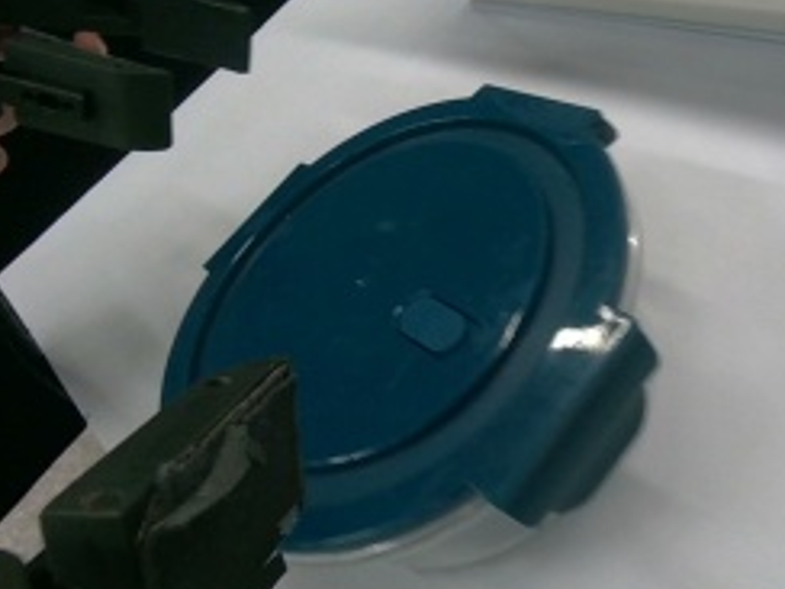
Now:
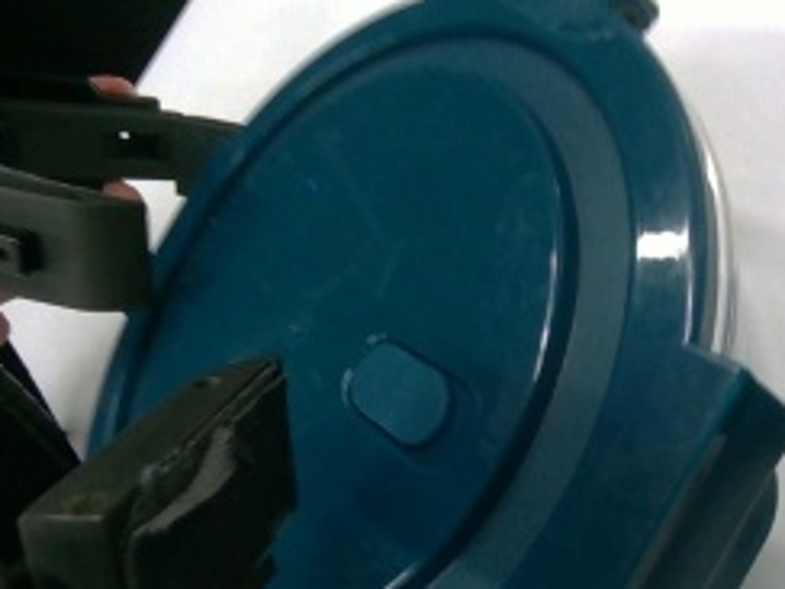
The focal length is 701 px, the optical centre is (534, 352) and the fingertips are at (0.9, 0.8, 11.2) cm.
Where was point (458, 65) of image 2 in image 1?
[487, 144]
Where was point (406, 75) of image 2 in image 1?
[451, 144]
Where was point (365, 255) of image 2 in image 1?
[417, 249]
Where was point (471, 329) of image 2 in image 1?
[482, 291]
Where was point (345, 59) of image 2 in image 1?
[409, 126]
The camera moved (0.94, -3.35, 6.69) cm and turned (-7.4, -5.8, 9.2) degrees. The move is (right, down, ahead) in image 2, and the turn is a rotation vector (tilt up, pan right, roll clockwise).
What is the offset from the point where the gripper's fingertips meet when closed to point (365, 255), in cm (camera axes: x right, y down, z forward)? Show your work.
In image 1: (417, 249)
Lens distortion: small
Without the rotation = (417, 249) rotated by (7.4, 5.8, -9.2) degrees = (464, 171)
Parallax in x = 464 - 365 = 99 px
Pixels from centre = 464 - 534 = -70 px
Depth = (focal length * move right - pixels from centre * move ahead) / parallax = (701 * 0.94 - (-70) * 6.69) / 99 = (658.94 - (-468.3)) / 99 = 1127.24 / 99 = 11.4 cm
Right of the camera = (x - centre x) * depth / focal length = (365 - 534) * 11.4 / 701 = -2.7 cm
Down from the camera = (y - centre y) * depth / focal length = (255 - 352) * 11.4 / 701 = -1.6 cm
Offset = (right, down, depth) - fingertips = (-2.7, -1.6, 11.4) - (0.9, 0.8, 11.2) = (-3.6, -2.4, 0.2) cm
If I closed now, would that point be between the fingertips? no
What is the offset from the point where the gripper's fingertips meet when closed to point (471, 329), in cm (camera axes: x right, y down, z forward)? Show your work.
In image 1: (482, 291)
Lens distortion: small
Without the rotation = (482, 291) rotated by (7.4, 5.8, -9.2) degrees = (536, 202)
Parallax in y = 202 - 329 = -127 px
Pixels from centre = 202 - 352 = -150 px
Depth = (focal length * move down - pixels from centre * move ahead) / parallax = (701 * (-3.35) - (-150) * 6.69) / (-127) = (-2348.35 - (-1003.5)) / (-127) = -1344.85 / (-127) = 10.6 cm
Right of the camera = (x - centre x) * depth / focal length = (471 - 534) * 10.6 / 701 = -1.0 cm
Down from the camera = (y - centre y) * depth / focal length = (329 - 352) * 10.6 / 701 = -0.3 cm
Offset = (right, down, depth) - fingertips = (-1.0, -0.3, 10.6) - (0.9, 0.8, 11.2) = (-1.9, -1.1, -0.6) cm
If I closed now, would that point be between the fingertips? maybe
